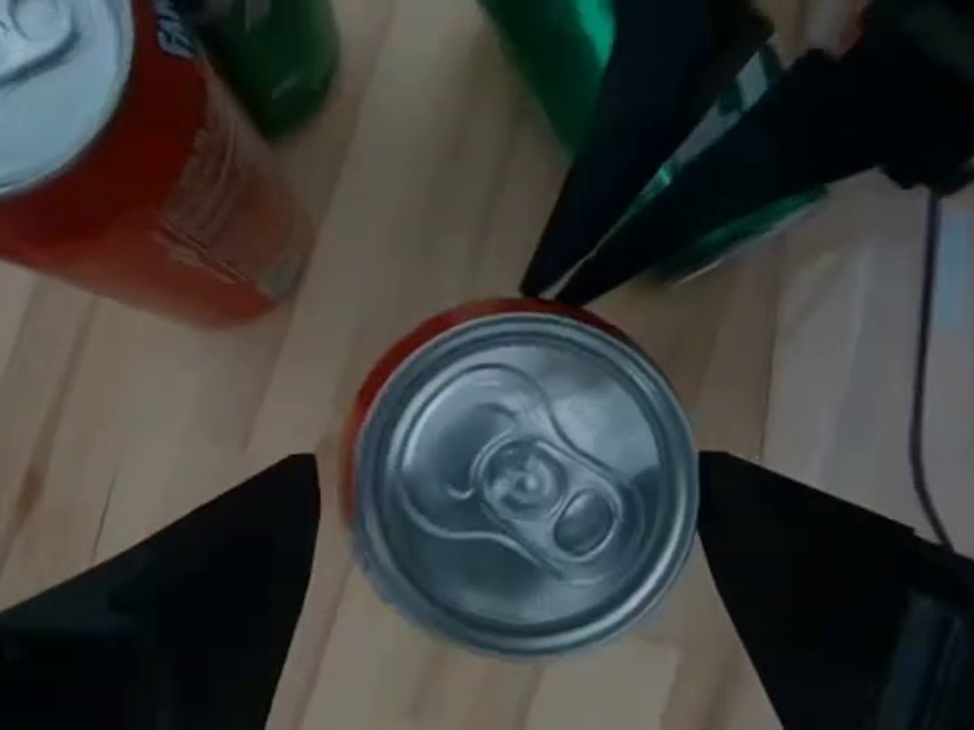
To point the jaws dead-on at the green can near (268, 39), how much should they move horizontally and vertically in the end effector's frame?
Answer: Left: 5.7 cm, then up: 8.0 cm
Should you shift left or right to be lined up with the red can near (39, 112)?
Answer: Left
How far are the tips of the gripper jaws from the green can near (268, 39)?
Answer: Approx. 14.3 cm
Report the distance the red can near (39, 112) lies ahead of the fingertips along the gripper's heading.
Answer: Approx. 1.8 cm
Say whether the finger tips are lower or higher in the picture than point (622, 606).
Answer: Higher
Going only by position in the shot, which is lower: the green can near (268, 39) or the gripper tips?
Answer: The gripper tips
